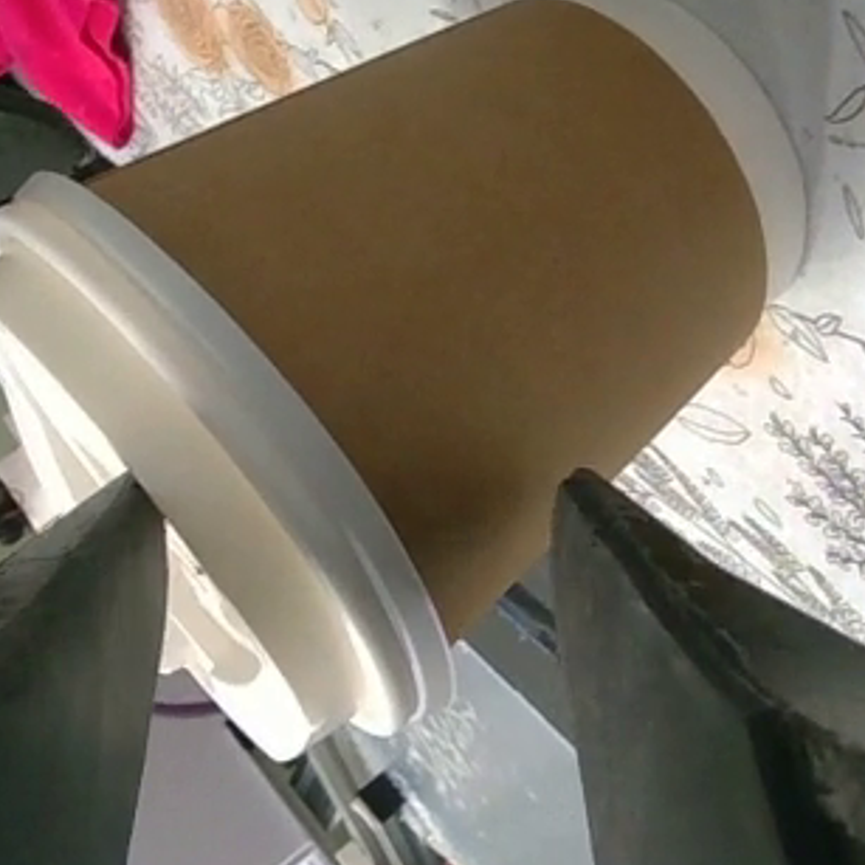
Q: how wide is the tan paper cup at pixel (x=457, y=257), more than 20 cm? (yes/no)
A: no
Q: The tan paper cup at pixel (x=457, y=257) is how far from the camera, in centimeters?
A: 14.7
